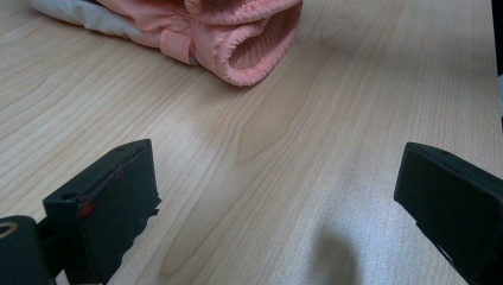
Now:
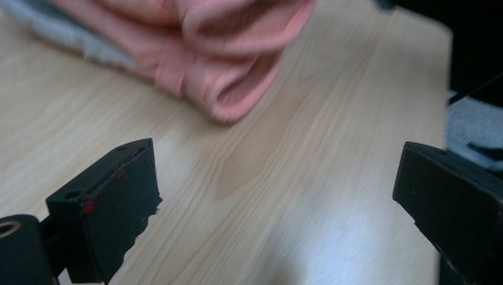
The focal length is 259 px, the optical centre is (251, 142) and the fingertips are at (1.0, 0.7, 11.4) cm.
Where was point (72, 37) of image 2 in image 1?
[71, 6]
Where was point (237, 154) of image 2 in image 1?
[257, 118]
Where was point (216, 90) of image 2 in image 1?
[226, 56]
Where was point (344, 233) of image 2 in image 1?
[390, 200]
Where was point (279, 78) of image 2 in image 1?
[301, 35]
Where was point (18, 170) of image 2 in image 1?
[14, 141]
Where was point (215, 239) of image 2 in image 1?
[237, 209]
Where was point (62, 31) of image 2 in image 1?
[59, 1]
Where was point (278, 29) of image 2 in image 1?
out of view
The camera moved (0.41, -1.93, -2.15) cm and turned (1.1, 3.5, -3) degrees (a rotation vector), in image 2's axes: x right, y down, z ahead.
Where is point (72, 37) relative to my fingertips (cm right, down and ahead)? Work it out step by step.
Match in image 1: (71, 6)
Lens distortion: small
With the camera's turn undone = (71, 6) rotated by (-1.1, -3.5, 3) degrees = (56, -4)
Shift in y = -4 - 37 = -41 px
Pixels from centre = -4 - 142 = -146 px
Depth = (focal length · move down - pixels from centre · move ahead) / shift = (259 · (-1.93) - (-146) · (-2.15)) / (-41) = (-499.87 - 313.9) / (-41) = -813.77 / (-41) = 19.8 cm
Right of the camera ≈ -13.8 cm
Down from the camera ≈ -8.2 cm
Offset = (right, down, depth) - fingertips = (-13.8, -8.2, 19.8) - (1.0, 0.7, 11.4) = (-14.8, -8.9, 8.4) cm
If I closed now, would that point be between the fingertips? no
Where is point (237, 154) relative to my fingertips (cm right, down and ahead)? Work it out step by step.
Match in image 1: (257, 118)
Lens distortion: small
With the camera's turn undone = (257, 118) rotated by (-1.1, -3.5, 3) degrees = (242, 123)
Shift in y = 123 - 154 = -31 px
Pixels from centre = 123 - 142 = -19 px
Depth = (focal length · move down - pixels from centre · move ahead) / shift = (259 · (-1.93) - (-19) · (-2.15)) / (-31) = (-499.87 - 40.85) / (-31) = -540.72 / (-31) = 17.4 cm
Right of the camera = (x - centre x) · depth / focal length = (237 - 251) · 17.4 / 259 = -0.9 cm
Down from the camera = (y - centre y) · depth / focal length = (154 - 142) · 17.4 / 259 = 0.8 cm
Offset = (right, down, depth) - fingertips = (-0.9, 0.8, 17.4) - (1.0, 0.7, 11.4) = (-1.9, 0.1, 6.0) cm
If I closed now, would that point be between the fingertips? no
